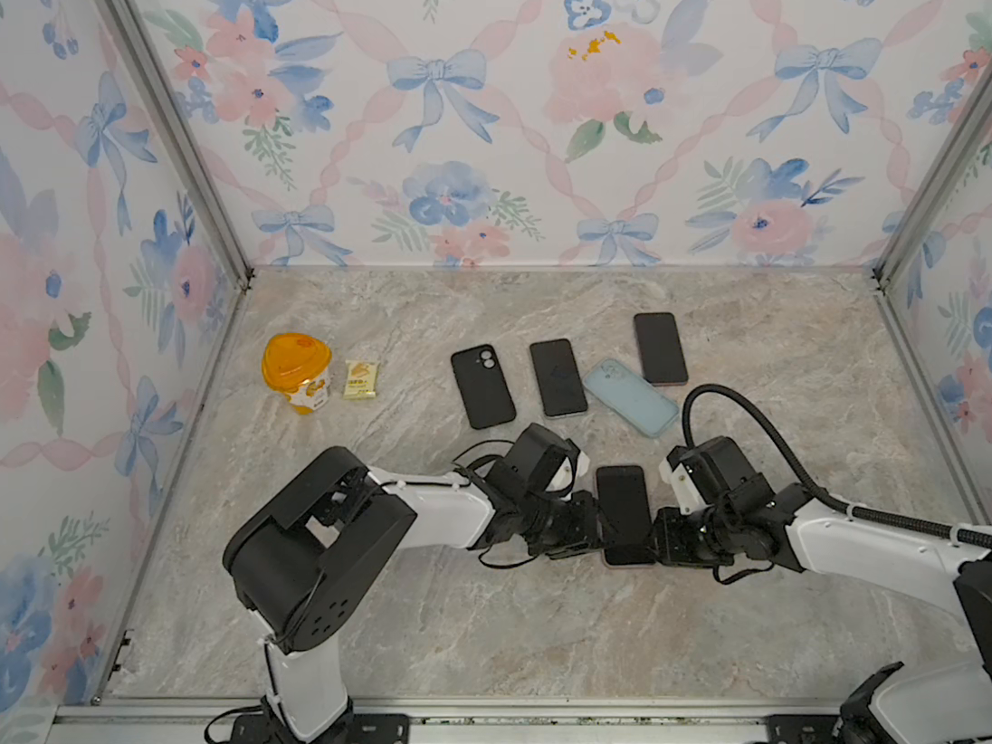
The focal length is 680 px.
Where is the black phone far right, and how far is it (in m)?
(662, 362), 1.097 m
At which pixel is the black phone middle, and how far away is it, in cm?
(560, 385), 109.1 cm
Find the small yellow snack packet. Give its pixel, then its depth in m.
(361, 376), 1.069 m
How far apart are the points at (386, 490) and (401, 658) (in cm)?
39.5
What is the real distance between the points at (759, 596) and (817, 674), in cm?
10.6
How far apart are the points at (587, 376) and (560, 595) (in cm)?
34.4
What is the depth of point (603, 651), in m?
0.830
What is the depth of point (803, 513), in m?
0.648
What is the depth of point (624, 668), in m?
0.818
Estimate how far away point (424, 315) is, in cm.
117.2
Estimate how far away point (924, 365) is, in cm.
117.0
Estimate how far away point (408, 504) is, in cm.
53.4
